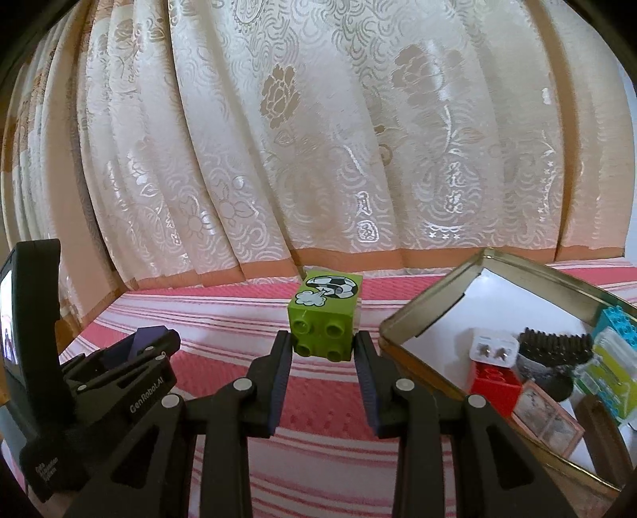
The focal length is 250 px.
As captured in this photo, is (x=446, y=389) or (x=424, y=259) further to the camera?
(x=424, y=259)

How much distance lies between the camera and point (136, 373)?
0.325ft

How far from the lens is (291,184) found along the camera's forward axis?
1.049ft

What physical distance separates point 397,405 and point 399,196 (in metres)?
0.27

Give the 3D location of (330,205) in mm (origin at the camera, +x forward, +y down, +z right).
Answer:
(305, -88, 12)

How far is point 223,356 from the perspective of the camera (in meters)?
0.24

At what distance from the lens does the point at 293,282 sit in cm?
36.8

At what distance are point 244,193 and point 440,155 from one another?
0.823 feet

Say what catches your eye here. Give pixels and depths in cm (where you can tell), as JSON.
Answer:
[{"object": "turquoise brick", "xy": [619, 323]}, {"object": "blue cube", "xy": [145, 339]}, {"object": "white plug adapter", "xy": [492, 349], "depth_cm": 13.4}, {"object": "red plastic brick", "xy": [496, 385], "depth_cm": 9.6}, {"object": "small lit screen", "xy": [10, 319]}, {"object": "striped cloth", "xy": [223, 323], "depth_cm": 30.4}]

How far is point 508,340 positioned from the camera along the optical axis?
0.429 ft

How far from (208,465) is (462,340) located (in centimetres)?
22.3

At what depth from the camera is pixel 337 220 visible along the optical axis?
314 mm

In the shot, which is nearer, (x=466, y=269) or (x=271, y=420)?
(x=271, y=420)

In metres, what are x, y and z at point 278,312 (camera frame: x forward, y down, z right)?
(0.305, 0.048, -0.055)

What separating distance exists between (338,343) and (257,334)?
0.18 metres

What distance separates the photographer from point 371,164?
0.26 metres

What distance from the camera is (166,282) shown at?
43.5cm

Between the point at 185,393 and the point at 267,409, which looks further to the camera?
the point at 185,393
